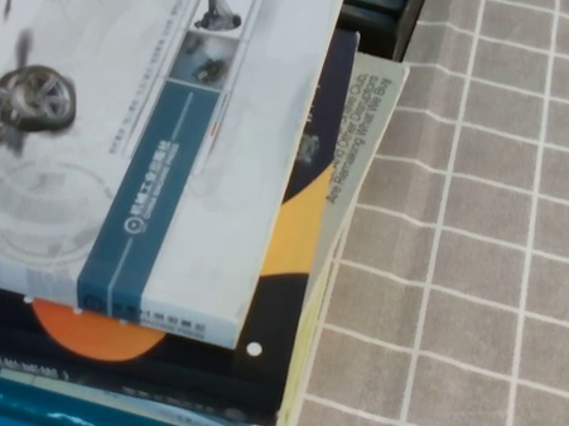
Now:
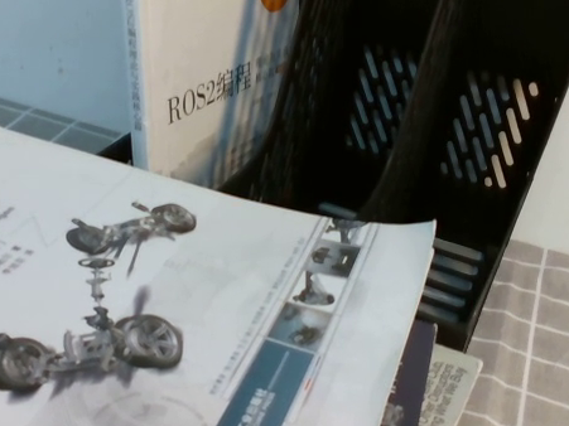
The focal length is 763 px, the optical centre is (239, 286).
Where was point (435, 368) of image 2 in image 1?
[359, 82]
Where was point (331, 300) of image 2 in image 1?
[237, 23]
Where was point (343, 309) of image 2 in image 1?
[251, 32]
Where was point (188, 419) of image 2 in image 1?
[88, 184]
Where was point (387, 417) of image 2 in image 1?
[303, 150]
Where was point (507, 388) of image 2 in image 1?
[450, 76]
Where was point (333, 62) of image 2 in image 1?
out of view
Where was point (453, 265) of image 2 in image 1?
out of view
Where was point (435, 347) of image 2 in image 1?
[358, 60]
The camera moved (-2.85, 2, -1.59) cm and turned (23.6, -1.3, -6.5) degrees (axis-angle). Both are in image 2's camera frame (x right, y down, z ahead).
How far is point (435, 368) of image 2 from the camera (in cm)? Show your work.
Same point in image 1: (359, 82)
Lens distortion: small
With the camera's turn undone = (359, 82) rotated by (-23.6, 1.3, 6.5) degrees = (379, 417)
Parallax in x = 379 − 435 = -56 px
Pixels from centre = 379 − 239 = 140 px
Depth = (focal length × move right − pixels from centre × move ahead) ÷ parallax = (763 × (-2.85) − 140 × (-1.59)) ÷ (-56) = (-2174.55 − (-222.6)) ÷ (-56) = -1951.95 ÷ (-56) = 34.9 cm
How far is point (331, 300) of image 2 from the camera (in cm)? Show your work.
Same point in image 1: (237, 23)
Lens distortion: small
With the camera's turn undone = (237, 23) rotated by (-23.6, 1.3, 6.5) degrees = (265, 349)
Parallax in x = 265 − 331 = -66 px
Pixels from centre = 265 − 239 = 26 px
Depth = (focal length × move right − pixels from centre × move ahead) ÷ parallax = (763 × (-2.85) − 26 × (-1.59)) ÷ (-66) = (-2174.55 − (-41.34)) ÷ (-66) = -2133.21 ÷ (-66) = 32.3 cm
